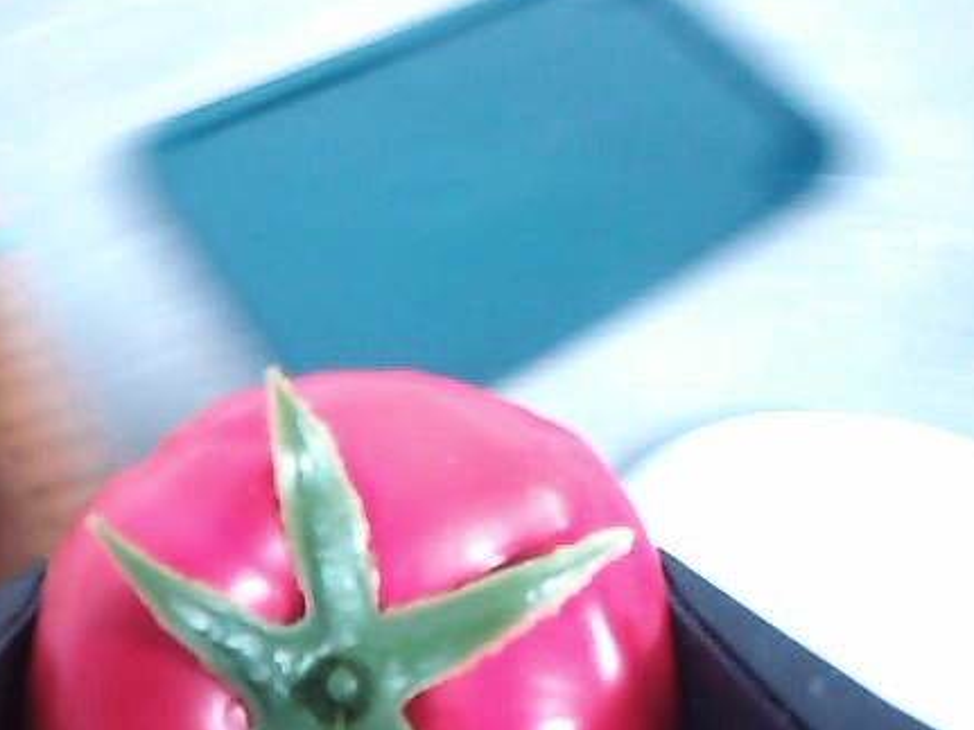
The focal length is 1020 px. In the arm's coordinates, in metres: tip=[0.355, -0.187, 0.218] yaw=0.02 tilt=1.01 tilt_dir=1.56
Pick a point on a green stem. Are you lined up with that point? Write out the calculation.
Green stem: pixel (340, 679)
Where the gripper would land, going straight down: (364, 584)
Gap right in the image ~ -0.003 m
Gap up in the image ~ -0.017 m
Image right, in the arm's axes = (cos(yaw), sin(yaw)) = (cos(0.02), sin(0.02)) = (1.000, 0.020)
Image up, in the arm's axes = (-sin(yaw), cos(yaw)) = (-0.020, 1.000)
Move = gap right * image right + gap up * image up = -0.003 * (1.000, 0.020) + (-0.017) * (-0.020, 1.000) = (-0.003, -0.017) m
Target = tip + move = (0.355, -0.187) + (-0.003, -0.017) = (0.352, -0.204) m
Length of the move = sqrt((-0.003)**2 + (-0.017)**2) = 0.017 m
Lined up (within 0.02 m)? 0.017 < 0.02, so yes
